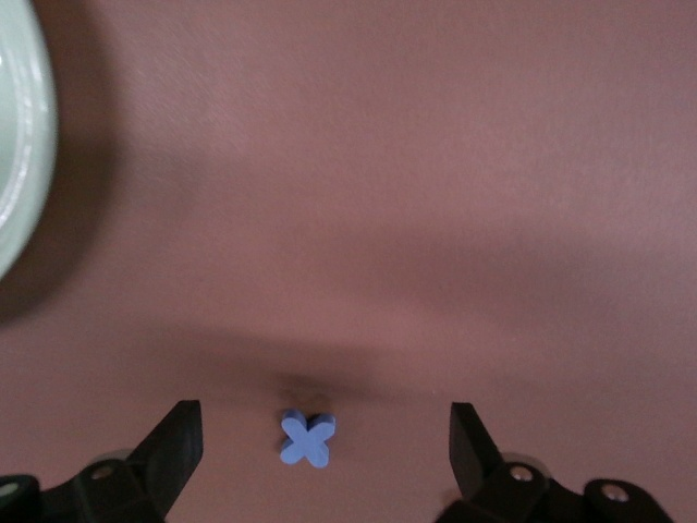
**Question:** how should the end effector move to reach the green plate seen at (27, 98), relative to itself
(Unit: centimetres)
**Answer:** left by 10.1 cm / up by 12.1 cm / back by 1.0 cm

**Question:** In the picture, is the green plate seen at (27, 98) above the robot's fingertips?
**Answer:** yes

